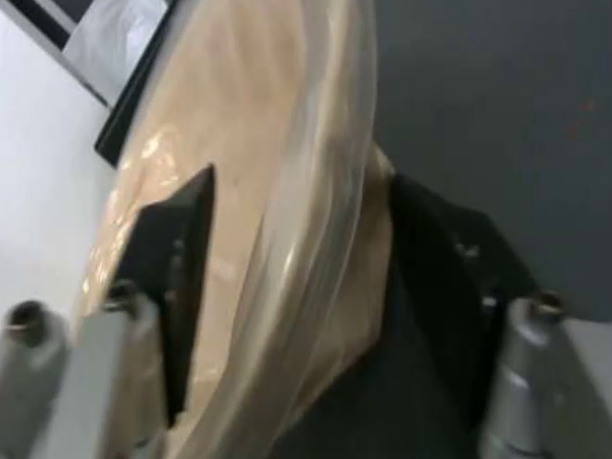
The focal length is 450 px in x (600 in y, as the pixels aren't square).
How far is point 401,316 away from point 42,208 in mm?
567

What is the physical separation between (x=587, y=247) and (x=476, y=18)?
98mm

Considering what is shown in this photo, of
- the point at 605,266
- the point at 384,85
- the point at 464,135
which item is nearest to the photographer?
the point at 605,266

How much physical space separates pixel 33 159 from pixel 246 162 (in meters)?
0.512

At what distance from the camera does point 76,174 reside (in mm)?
577

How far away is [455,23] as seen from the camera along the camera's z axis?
19.2 centimetres

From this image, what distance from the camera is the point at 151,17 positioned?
501mm

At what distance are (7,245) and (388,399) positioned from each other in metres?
0.588

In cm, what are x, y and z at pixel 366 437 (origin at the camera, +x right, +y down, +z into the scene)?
(1.7, 4.6, 13.6)

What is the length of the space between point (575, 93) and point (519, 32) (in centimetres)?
3.6

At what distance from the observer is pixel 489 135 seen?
0.150 meters

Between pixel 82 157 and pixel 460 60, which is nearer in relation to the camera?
pixel 460 60

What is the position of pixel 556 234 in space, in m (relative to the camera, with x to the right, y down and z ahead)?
(0.063, 0.001, 0.118)

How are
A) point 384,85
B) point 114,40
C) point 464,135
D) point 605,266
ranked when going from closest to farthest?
point 605,266
point 464,135
point 384,85
point 114,40

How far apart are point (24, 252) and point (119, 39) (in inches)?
10.04

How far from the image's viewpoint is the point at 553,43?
0.479ft

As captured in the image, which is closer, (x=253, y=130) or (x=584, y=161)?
(x=584, y=161)

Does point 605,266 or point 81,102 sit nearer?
point 605,266

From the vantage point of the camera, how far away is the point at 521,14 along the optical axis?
16.3 centimetres

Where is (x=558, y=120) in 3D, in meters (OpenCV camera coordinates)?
(0.071, -0.023, 0.132)

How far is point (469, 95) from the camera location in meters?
0.166

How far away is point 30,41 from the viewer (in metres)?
0.536

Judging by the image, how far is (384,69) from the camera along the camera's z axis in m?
0.223
